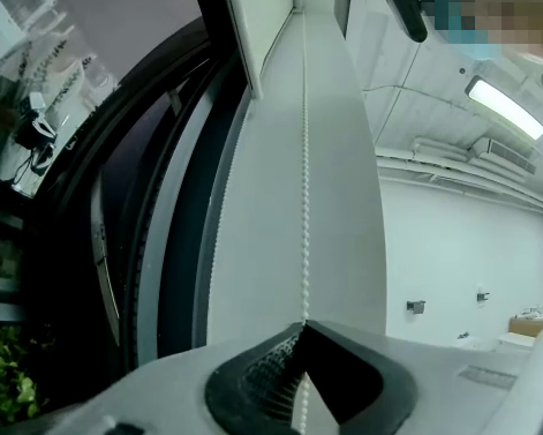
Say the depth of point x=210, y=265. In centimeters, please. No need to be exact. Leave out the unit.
21

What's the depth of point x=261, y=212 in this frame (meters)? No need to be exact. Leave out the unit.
0.24

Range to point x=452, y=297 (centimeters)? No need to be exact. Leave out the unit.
119

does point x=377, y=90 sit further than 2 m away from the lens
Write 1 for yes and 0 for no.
0

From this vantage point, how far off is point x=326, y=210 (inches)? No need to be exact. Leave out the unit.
9

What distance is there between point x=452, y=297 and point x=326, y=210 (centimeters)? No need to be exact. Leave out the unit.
231

